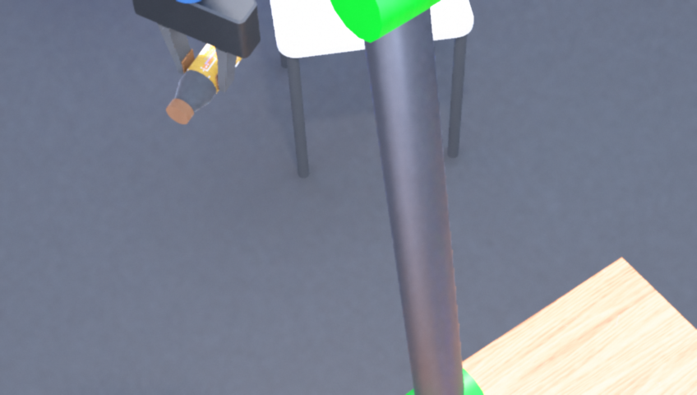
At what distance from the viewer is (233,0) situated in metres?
1.260

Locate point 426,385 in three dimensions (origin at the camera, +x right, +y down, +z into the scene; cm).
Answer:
(8.4, 20.4, 127.3)

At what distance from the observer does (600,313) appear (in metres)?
1.592

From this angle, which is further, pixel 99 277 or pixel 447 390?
pixel 99 277

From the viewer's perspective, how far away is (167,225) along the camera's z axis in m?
2.849

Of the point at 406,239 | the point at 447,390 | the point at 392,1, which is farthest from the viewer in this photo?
the point at 447,390

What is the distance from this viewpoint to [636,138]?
2.971m

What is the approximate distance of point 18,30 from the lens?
326.7 cm

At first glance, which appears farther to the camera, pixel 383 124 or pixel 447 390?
pixel 447 390

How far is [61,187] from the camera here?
115.33 inches

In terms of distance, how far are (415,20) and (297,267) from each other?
187.7 centimetres

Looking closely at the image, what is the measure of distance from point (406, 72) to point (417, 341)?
36.7 centimetres

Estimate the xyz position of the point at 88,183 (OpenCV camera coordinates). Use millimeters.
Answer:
(-652, -36, 2935)

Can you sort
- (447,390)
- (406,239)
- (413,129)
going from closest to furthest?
(413,129) < (406,239) < (447,390)

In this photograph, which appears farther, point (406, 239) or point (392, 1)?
point (406, 239)

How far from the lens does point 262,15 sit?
3277mm

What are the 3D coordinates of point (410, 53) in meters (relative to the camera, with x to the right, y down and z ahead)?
(0.050, -0.115, 0.938)

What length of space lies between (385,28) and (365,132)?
2.117 metres

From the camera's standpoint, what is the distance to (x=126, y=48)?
10.547 feet

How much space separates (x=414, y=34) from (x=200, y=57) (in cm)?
51.8

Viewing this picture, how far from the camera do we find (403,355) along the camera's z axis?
8.579 feet

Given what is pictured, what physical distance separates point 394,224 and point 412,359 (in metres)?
0.216

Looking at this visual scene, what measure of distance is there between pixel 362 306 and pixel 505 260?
357 mm
